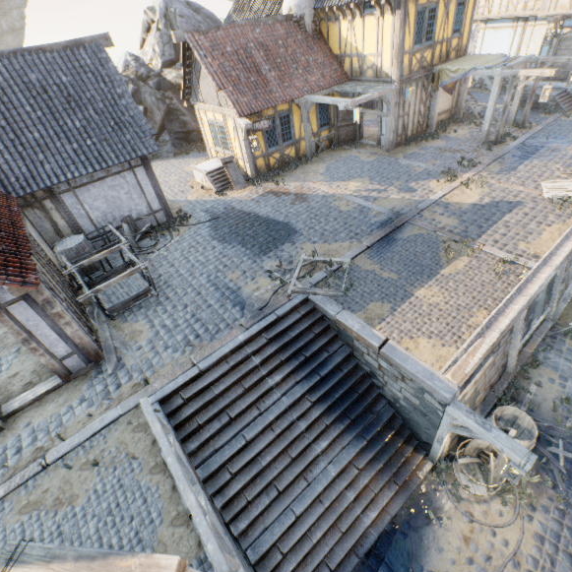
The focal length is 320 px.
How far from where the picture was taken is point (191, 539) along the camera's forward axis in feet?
16.6

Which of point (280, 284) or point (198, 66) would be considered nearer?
point (280, 284)

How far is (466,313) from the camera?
7411 mm

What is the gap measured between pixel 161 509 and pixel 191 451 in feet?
4.70

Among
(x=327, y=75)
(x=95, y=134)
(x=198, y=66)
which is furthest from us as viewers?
(x=327, y=75)

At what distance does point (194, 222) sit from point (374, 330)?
8.56m

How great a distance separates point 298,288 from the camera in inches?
339

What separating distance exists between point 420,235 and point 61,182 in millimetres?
11082

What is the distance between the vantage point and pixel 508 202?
1053 centimetres

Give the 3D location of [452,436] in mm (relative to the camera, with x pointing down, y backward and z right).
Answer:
(3782, -7923, 4211)

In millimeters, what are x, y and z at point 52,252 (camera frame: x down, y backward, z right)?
(-1126, -10634, -7651)

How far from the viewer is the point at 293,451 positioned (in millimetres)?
7328

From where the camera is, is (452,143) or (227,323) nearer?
(227,323)

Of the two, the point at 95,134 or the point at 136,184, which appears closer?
the point at 95,134

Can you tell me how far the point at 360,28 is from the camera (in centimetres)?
1333

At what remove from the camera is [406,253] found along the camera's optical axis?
30.7ft

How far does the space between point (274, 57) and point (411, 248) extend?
1091 centimetres

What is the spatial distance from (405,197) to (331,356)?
713 centimetres

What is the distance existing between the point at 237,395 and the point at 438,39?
56.3ft

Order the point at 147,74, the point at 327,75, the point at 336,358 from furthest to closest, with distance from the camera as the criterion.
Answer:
1. the point at 147,74
2. the point at 327,75
3. the point at 336,358

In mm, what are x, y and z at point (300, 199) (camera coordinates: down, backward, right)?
(-3598, -12868, 635)

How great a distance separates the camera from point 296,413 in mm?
7565

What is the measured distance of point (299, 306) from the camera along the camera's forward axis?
859 centimetres
